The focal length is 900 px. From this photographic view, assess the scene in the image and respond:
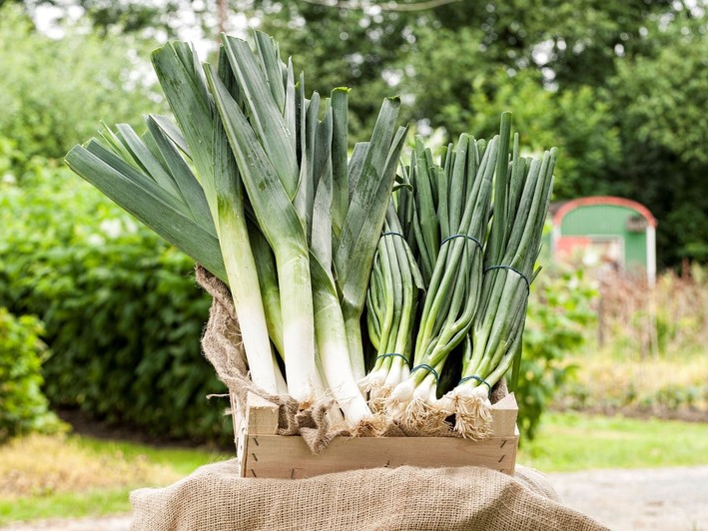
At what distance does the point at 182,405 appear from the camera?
603 cm

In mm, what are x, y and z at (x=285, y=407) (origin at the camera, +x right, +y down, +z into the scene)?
(-111, 230, 1446)

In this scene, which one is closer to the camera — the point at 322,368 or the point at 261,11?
the point at 322,368

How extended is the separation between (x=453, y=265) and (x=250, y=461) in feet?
1.70

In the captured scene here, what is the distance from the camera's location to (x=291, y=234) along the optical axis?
1594 mm

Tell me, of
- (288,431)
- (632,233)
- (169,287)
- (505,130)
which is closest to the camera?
(288,431)

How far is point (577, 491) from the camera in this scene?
543cm

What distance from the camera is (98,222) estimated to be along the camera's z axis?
6.78 m

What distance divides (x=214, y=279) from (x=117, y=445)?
493cm

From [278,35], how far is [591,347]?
13956mm

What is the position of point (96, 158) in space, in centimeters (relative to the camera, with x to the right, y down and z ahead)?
(-50, -21, 172)

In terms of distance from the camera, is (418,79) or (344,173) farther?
(418,79)

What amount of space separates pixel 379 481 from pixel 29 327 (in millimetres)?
5118

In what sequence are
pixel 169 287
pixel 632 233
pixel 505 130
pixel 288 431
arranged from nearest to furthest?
pixel 288 431 → pixel 505 130 → pixel 169 287 → pixel 632 233

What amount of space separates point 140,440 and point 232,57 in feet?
17.4

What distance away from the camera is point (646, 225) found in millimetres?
20088

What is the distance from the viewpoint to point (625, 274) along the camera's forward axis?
12.9 meters

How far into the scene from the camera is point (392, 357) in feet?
5.11

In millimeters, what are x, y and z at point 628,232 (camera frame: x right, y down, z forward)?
(6204, -756, 20259)

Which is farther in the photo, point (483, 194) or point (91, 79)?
point (91, 79)

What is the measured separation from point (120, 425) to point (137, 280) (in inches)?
62.6

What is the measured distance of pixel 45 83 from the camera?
65.3 feet

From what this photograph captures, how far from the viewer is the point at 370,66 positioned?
2341cm
